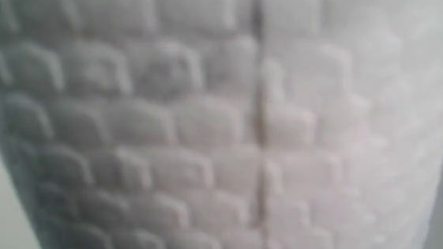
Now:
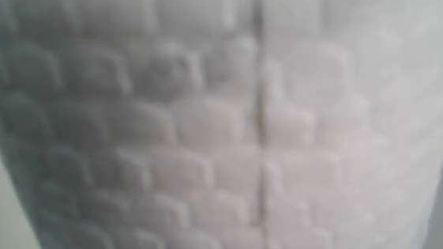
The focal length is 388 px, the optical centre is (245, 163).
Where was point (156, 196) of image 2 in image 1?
moved
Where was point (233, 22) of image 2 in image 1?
moved
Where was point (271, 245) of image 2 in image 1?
moved
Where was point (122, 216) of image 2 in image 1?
moved
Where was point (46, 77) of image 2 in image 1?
moved
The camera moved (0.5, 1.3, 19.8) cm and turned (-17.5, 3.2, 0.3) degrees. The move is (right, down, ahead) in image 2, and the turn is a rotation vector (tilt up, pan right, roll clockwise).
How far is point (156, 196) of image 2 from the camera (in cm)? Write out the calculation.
Match in image 1: it moved, so can't triangulate
Estimated depth ≈ 5.2 cm
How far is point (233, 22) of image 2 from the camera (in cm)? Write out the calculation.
Match in image 1: it moved, so can't triangulate
Estimated depth ≈ 4.4 cm
